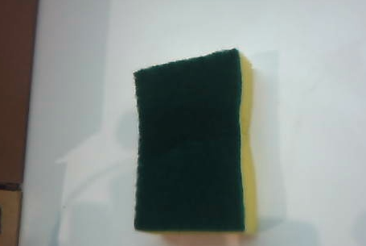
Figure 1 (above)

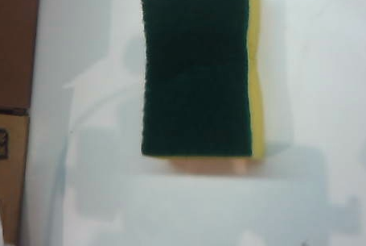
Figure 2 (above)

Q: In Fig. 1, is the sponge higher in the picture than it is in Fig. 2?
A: no
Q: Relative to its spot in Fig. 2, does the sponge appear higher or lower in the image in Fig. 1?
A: lower
